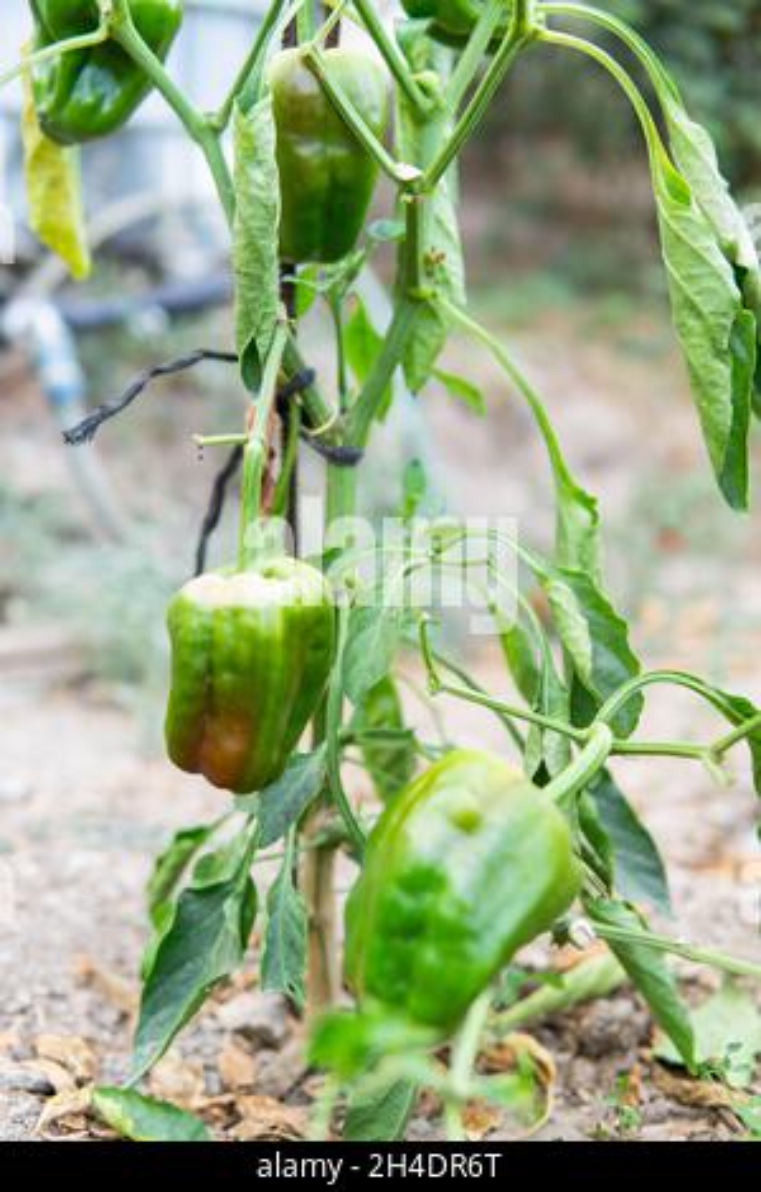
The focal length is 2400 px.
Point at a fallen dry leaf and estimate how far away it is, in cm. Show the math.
Position in the image: (539, 1063)
Endpoints: (508, 1036), (549, 1119)
Size in pixels = √((549 − 508)² + (1119 − 1036)²) = 93 px
True size ≈ 4.1 cm
Distance = focal length × true size ÷ size in pixels = 2400 × 4.1 ÷ 93 = 105.8 cm
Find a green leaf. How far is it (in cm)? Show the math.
Position in the image: (254, 237)
Endpoints: (252, 389), (260, 100)
Size in pixels = √((260 − 252)² + (389 − 100)²) = 289 px
True size ≈ 10.1 cm
Distance = focal length × true size ÷ size in pixels = 2400 × 10.1 ÷ 289 = 83.9 cm
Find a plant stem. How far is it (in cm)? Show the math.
Position in the image: (313, 825)
Endpoints: (313, 1013), (338, 470)
Size in pixels = √((338 − 313)² + (1013 − 470)²) = 544 px
True size ≈ 23.1 cm
Distance = focal length × true size ÷ size in pixels = 2400 × 23.1 ÷ 544 = 101.9 cm
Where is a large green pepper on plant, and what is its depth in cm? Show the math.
Position in the image: (455, 886)
Endpoints: (384, 1005), (521, 774)
Size in pixels = √((521 − 384)² + (1005 − 774)²) = 269 px
True size ≈ 8.6 cm
Distance = focal length × true size ÷ size in pixels = 2400 × 8.6 ÷ 269 = 76.7 cm
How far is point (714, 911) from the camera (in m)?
1.22
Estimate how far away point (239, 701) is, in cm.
84.3
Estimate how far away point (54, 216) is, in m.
1.05
